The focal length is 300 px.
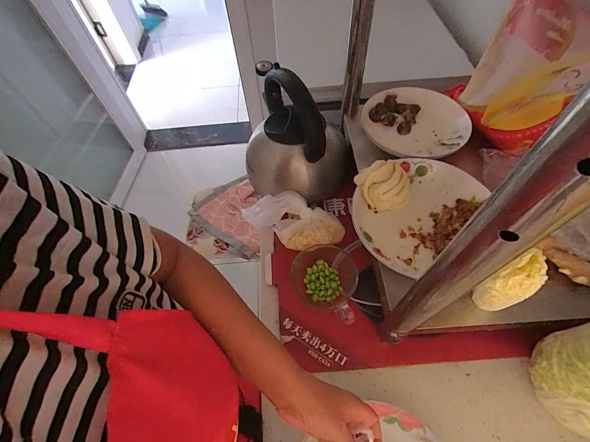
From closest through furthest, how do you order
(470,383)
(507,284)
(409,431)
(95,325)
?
(95,325) < (507,284) < (409,431) < (470,383)

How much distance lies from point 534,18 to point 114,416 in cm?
67.9

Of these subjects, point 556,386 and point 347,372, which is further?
point 347,372

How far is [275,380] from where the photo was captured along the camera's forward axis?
11.95 inches

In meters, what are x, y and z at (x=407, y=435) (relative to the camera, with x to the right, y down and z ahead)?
(0.155, 0.295, 0.410)

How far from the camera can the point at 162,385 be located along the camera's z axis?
225 mm

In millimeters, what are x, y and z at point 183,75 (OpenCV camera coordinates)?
(-648, -845, 1730)

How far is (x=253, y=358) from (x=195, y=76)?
5.834ft

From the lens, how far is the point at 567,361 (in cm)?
35.1

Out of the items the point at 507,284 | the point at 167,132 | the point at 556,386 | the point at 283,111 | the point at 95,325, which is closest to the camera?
the point at 95,325

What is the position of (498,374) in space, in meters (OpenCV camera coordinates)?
(0.309, 0.234, 0.454)

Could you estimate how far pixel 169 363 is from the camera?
241 mm

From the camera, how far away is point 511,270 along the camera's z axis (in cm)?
32.4

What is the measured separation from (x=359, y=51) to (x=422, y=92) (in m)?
0.157

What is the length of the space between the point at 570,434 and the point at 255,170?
63.0cm

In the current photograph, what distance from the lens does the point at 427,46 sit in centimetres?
101.0

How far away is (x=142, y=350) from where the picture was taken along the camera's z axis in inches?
8.90

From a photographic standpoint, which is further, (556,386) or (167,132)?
(167,132)

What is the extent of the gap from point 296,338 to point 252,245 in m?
0.423

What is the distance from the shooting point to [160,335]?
247 millimetres

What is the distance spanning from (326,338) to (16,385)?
396 millimetres

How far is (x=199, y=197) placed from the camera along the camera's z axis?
0.977 metres

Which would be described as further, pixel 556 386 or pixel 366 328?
pixel 366 328
